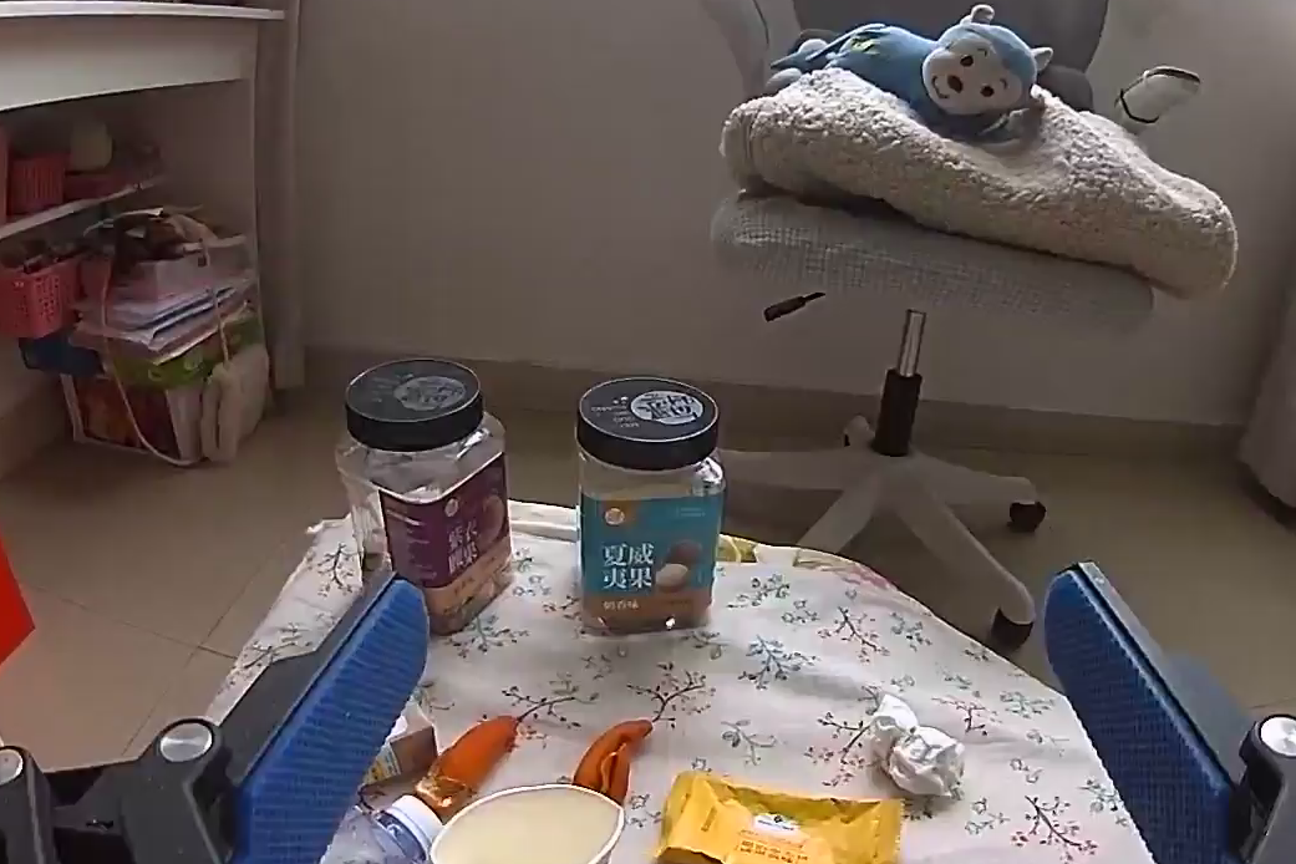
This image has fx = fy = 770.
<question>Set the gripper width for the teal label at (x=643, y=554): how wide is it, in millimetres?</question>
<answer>Probably around 89 millimetres.</answer>
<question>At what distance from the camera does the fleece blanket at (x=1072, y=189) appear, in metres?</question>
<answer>It's about 0.672 metres away.</answer>
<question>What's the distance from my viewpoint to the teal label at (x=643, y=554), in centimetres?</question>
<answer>That's 48.8 centimetres.</answer>
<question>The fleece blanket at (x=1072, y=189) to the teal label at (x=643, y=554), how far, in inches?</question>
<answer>20.3 inches or so.</answer>
